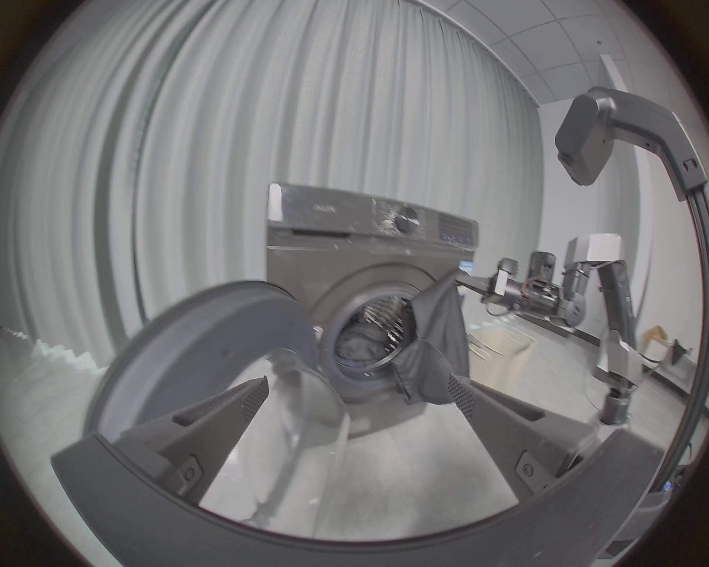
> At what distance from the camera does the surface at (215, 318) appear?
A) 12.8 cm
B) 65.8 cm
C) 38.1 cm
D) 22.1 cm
A
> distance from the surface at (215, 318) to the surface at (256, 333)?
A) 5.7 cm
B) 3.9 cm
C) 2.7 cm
A
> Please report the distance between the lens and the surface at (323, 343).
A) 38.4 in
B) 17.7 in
B
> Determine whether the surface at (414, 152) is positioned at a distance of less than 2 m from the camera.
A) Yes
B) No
A
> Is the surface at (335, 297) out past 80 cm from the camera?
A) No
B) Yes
A
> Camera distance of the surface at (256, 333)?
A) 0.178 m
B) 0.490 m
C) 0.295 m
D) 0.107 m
A
